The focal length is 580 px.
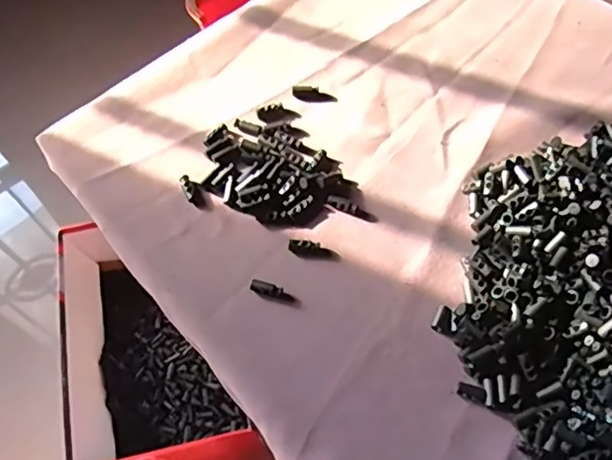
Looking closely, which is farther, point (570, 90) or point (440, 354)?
point (570, 90)

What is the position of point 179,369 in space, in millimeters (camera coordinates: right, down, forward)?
(-184, 203, 849)

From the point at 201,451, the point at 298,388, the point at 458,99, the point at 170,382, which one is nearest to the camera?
the point at 298,388

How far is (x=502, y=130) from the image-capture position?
1.583 feet

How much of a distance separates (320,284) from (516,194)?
0.527 feet

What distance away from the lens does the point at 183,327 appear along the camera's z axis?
1.392 ft

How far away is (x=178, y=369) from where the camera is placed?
0.848 m

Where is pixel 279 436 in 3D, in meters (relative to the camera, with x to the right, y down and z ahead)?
(-0.018, 0.138, 0.389)

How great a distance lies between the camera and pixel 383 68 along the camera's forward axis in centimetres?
52.4

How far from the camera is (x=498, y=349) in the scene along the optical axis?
0.391m

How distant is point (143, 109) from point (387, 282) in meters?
0.262

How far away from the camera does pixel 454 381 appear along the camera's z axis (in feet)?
1.301

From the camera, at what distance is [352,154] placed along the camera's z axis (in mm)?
484

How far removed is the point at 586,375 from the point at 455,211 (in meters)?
0.149

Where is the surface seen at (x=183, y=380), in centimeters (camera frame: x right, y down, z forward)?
(-17.7, 21.9, 84.5)

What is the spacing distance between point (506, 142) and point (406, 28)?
150mm

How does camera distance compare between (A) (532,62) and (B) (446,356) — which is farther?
(A) (532,62)

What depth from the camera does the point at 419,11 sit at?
21.68 inches

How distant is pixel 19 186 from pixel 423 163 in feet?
6.783

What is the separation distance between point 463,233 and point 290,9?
276mm

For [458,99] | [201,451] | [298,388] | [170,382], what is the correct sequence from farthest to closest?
[170,382]
[201,451]
[458,99]
[298,388]

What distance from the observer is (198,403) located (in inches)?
32.99
